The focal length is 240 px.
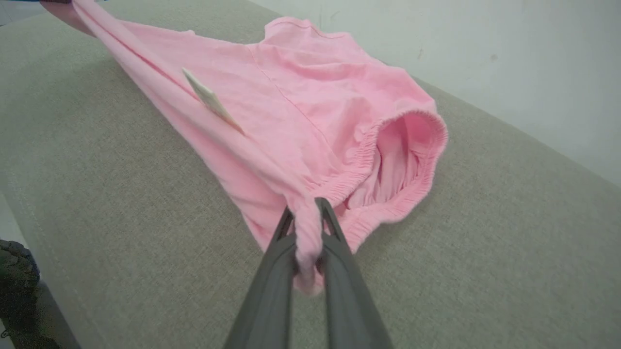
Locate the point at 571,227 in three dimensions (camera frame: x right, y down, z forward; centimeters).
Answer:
(25.5, 5.2, 22.1)

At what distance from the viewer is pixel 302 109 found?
0.224 meters

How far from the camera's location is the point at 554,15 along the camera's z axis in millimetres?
334

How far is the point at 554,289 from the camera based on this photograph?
173 millimetres

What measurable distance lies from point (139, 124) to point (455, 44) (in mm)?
524

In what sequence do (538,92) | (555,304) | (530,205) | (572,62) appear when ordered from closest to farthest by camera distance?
(555,304) < (530,205) < (572,62) < (538,92)

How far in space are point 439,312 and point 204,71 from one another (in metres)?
0.285

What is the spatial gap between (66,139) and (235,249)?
0.179 metres

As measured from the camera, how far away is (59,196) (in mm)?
169

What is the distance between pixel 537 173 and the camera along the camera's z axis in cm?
27.1

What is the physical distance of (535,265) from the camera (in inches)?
7.19

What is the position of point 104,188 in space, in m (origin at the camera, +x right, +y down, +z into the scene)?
(-0.152, 0.011, 0.175)

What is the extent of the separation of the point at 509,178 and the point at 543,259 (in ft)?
0.301

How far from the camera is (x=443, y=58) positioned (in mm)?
467

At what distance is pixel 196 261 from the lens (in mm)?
154

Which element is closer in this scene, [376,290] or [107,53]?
[376,290]

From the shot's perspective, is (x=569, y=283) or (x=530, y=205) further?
(x=530, y=205)

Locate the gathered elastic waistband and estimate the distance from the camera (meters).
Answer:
(349, 169), 0.184 meters
